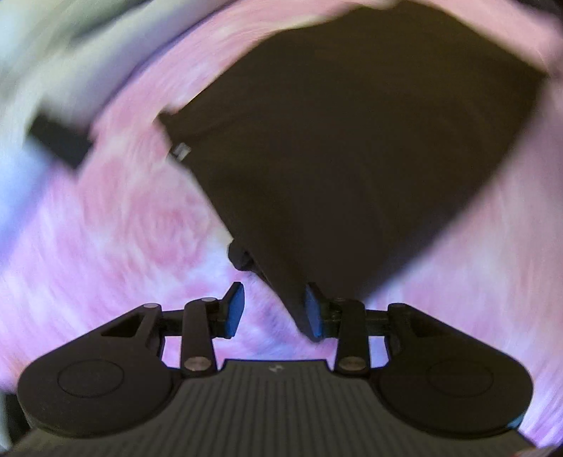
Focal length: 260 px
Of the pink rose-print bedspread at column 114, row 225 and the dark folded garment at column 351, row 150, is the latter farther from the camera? Nope.
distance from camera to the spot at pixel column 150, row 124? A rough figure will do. 31 cm.
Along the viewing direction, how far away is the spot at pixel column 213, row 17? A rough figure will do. 38 cm.
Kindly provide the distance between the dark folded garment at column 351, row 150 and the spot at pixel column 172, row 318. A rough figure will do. 18 cm.
